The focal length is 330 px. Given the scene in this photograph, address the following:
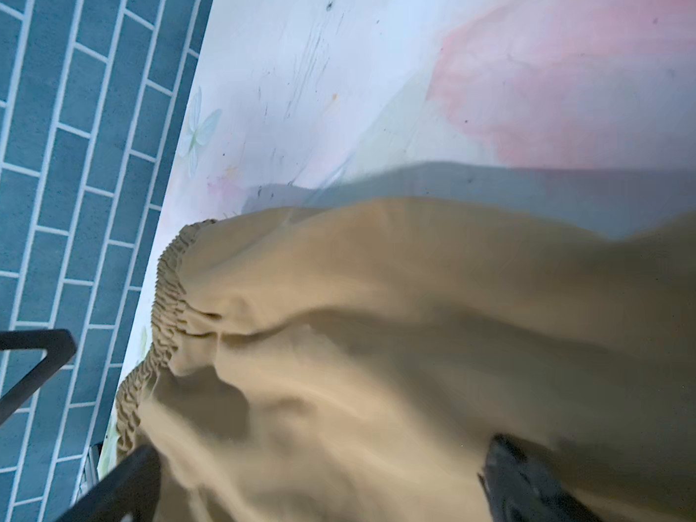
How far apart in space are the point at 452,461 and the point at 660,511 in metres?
0.05

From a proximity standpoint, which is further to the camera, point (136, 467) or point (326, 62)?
point (326, 62)

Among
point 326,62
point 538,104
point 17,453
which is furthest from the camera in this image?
point 17,453

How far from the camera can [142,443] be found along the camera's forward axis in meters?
0.22

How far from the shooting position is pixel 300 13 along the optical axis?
10.71 inches

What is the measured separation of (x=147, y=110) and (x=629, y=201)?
53.5 cm

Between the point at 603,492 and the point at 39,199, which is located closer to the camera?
the point at 603,492

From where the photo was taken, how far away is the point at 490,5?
157mm

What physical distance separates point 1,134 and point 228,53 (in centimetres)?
28.4

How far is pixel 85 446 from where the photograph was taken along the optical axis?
1.661 feet

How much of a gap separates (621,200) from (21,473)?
2.449ft

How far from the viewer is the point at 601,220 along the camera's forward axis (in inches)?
4.64

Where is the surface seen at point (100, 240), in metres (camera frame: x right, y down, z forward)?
(-0.361, -0.028, 0.450)

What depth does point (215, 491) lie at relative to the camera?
18.0 cm

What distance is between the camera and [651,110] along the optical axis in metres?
0.11

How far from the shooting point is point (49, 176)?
1.286 ft

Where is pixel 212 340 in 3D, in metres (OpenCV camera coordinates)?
(-0.090, 0.049, 0.210)
